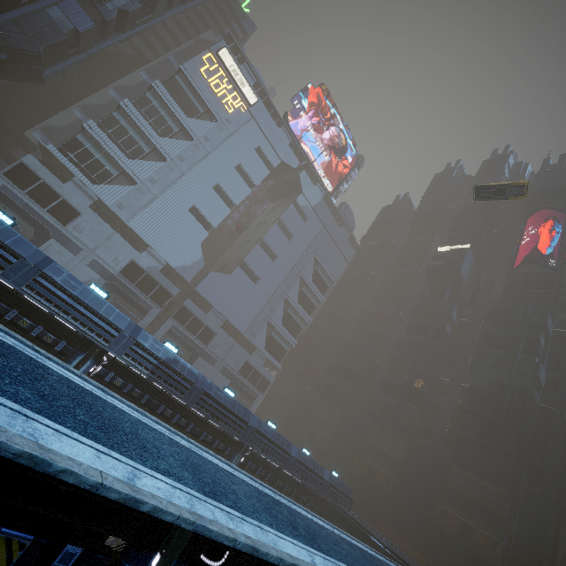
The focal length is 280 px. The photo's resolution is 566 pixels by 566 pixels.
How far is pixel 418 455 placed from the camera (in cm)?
3953

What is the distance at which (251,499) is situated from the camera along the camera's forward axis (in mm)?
7512

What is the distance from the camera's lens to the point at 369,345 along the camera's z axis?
192ft

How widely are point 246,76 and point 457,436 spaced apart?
6689 centimetres

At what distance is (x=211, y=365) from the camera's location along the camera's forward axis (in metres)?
47.9

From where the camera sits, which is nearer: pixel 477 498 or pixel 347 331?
pixel 477 498

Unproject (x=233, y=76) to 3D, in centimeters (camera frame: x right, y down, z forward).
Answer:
(-864, -3571, 4894)

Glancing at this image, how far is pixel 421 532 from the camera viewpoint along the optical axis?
33.9 m

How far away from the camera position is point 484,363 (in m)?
39.6

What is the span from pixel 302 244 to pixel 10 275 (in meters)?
49.7

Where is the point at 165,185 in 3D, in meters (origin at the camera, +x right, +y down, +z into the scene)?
(-17.73, -14.78, 42.81)

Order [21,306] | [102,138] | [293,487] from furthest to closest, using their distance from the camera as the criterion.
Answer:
[102,138], [293,487], [21,306]

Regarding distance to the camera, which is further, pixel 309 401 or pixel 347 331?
pixel 347 331

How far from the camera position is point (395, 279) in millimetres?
66312

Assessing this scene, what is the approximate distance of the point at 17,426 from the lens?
3.31 metres

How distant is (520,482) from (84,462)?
1780 inches

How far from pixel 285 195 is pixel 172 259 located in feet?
104

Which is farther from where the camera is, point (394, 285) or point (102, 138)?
point (394, 285)

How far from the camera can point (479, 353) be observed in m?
40.9

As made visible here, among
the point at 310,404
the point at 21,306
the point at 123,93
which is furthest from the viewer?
the point at 310,404

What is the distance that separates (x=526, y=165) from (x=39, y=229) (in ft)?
319

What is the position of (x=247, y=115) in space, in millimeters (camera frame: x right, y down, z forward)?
(-6490, -30368, 51281)

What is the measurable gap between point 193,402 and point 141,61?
2582 inches
